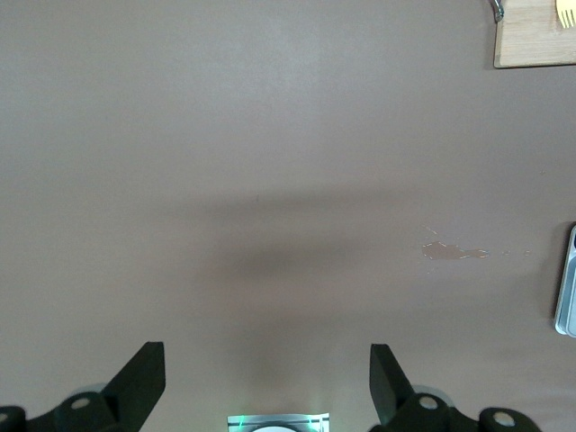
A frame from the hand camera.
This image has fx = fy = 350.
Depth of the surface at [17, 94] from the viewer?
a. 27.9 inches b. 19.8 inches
b.

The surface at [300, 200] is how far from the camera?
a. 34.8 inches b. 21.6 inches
b.

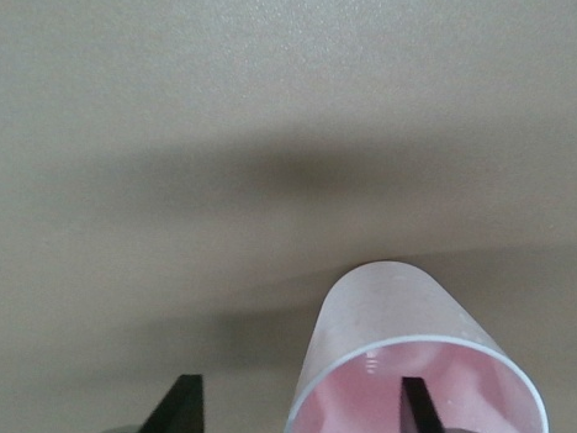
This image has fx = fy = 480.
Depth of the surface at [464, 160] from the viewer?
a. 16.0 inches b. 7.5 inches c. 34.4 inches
b.

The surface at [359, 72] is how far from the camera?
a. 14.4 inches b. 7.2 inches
b.

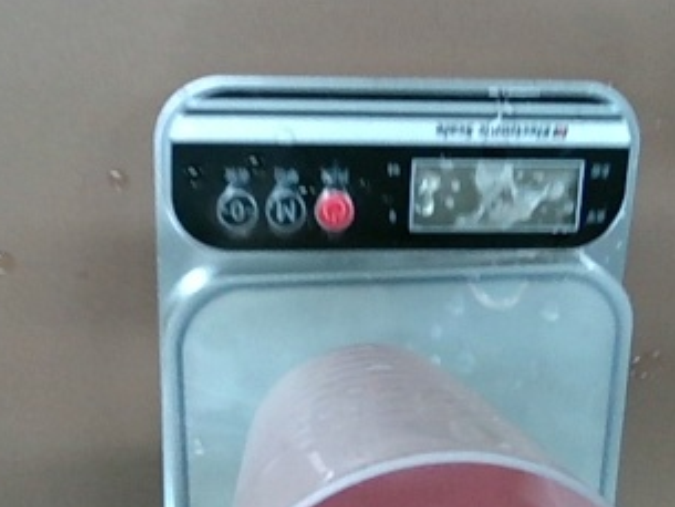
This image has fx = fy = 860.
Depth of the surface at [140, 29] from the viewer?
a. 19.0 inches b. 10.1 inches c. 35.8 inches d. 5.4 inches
b.

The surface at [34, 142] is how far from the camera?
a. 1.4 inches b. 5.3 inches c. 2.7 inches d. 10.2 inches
d.

